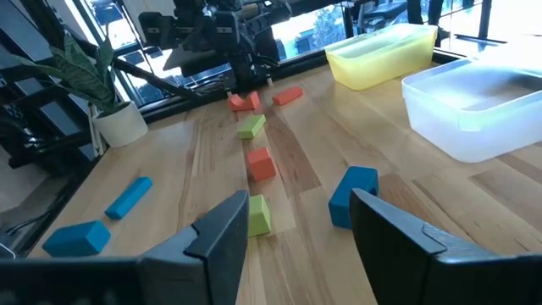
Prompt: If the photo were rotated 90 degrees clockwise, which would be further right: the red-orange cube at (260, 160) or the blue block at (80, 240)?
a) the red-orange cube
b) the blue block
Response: a

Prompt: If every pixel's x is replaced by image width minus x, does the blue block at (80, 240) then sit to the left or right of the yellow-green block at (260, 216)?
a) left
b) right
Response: b

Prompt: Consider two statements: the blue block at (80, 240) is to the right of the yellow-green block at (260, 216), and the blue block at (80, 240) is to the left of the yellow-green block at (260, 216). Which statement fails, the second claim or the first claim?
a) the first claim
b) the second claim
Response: a

